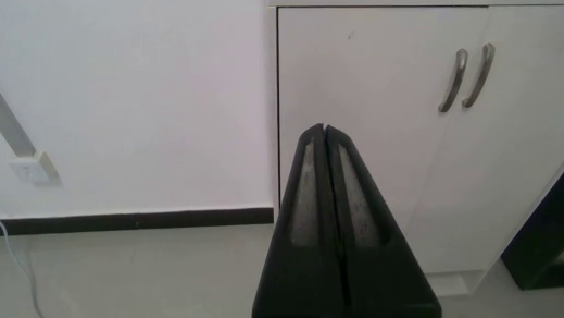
<question>Guess how far the cabinet located at (385, 115) is from the lens.</question>
<answer>17.1 inches</answer>
<question>Guess how far the spot at pixel (171, 273) is from the lens.</question>
<answer>34.6 inches</answer>
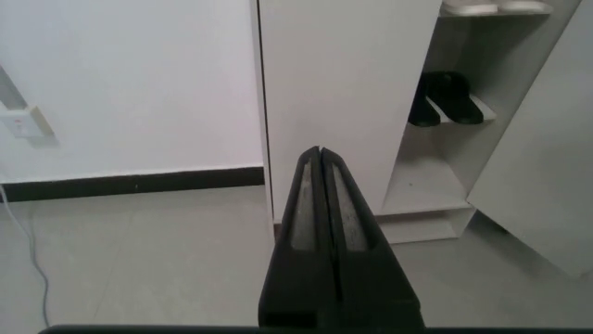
<question>Guess how far the floor located at (139, 260) is from the lens.</question>
<answer>27.5 inches</answer>
<question>Guess how far the spot at pixel (447, 132) is from the lens.</question>
<answer>29.2 inches</answer>
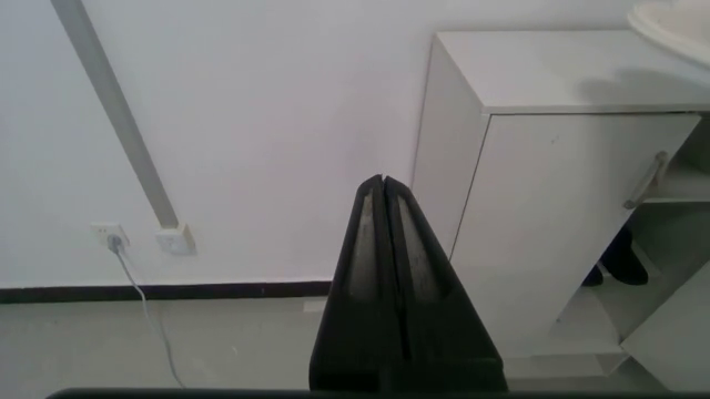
<question>Guess how far the cabinet located at (533, 222) is from the lens.</question>
<answer>17.8 inches</answer>
<question>Guess how far the spot at pixel (382, 169) is from the lens.</question>
<answer>27.7 inches</answer>
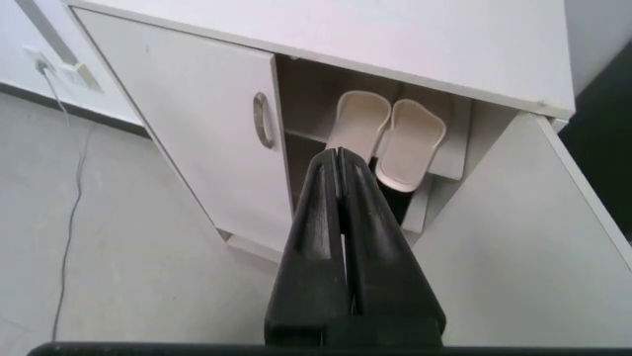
<question>Guess how far the spot at pixel (320, 116) is from the lens.</question>
<answer>22.5 inches</answer>
